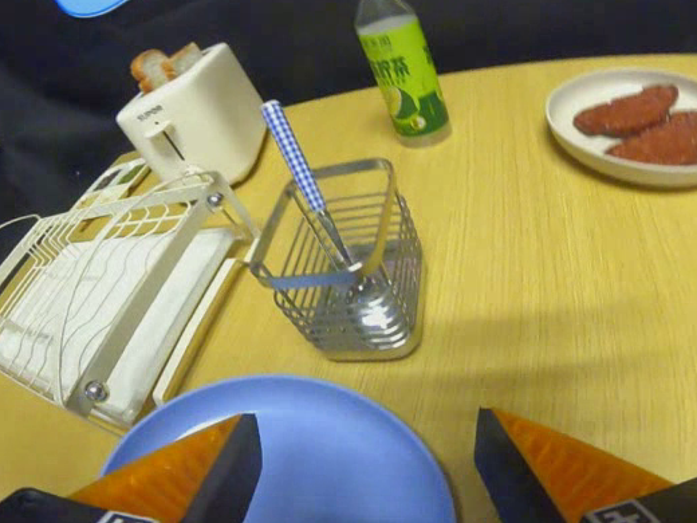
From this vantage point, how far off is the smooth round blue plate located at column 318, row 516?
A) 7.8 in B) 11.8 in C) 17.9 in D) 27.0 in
A

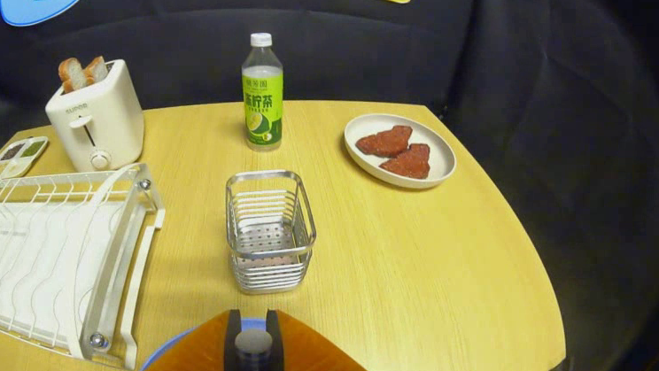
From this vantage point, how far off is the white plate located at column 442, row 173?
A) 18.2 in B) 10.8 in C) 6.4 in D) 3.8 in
A

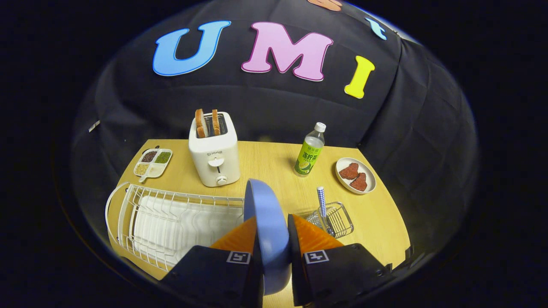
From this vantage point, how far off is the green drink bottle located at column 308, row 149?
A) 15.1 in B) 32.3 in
A

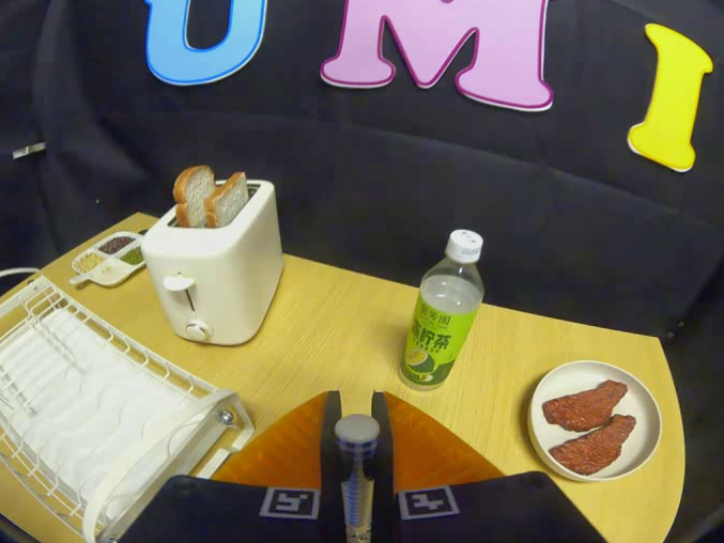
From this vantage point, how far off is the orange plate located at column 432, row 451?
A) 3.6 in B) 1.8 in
A

